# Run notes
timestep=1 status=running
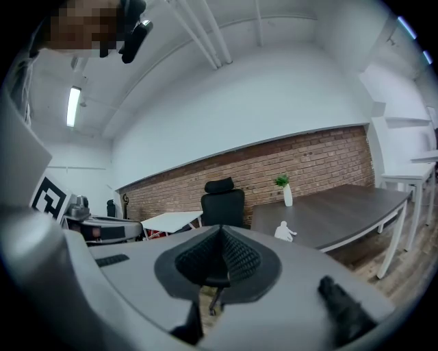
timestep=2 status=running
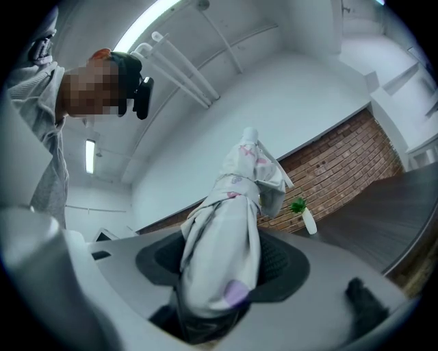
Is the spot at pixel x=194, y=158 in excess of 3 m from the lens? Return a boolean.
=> false
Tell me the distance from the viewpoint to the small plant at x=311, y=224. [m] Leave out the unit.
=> 0.57
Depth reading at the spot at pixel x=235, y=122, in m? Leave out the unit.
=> 1.22
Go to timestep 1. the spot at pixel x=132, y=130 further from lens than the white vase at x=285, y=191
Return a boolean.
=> true
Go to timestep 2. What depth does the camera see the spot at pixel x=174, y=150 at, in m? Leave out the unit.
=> 1.83
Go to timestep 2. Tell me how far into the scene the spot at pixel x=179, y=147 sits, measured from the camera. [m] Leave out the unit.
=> 1.76
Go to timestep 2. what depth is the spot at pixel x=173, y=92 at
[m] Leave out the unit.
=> 1.42
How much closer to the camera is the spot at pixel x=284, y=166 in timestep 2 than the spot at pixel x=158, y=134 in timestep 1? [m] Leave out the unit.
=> 0.59
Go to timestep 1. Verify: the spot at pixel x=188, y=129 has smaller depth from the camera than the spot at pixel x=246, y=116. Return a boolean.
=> false
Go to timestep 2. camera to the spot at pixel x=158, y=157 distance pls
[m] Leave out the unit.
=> 2.16
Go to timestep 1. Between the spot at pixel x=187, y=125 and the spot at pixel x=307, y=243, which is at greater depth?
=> spot at pixel x=187, y=125
